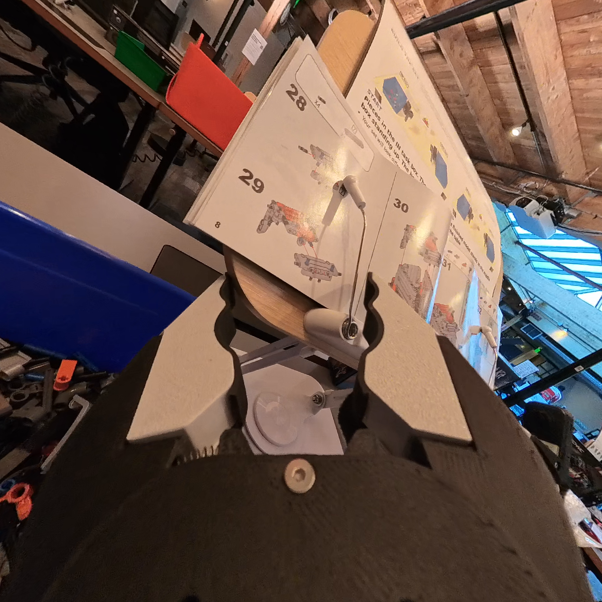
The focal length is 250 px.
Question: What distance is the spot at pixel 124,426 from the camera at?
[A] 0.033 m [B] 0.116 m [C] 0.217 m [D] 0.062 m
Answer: D

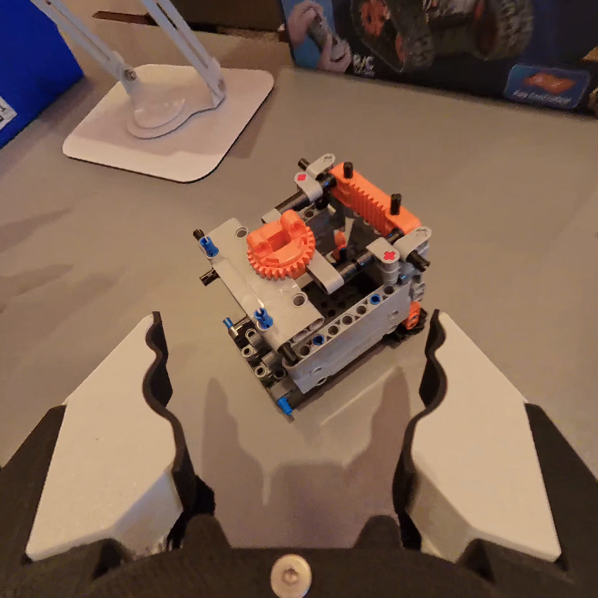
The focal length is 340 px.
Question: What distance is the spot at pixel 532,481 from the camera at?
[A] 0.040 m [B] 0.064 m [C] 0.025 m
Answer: B

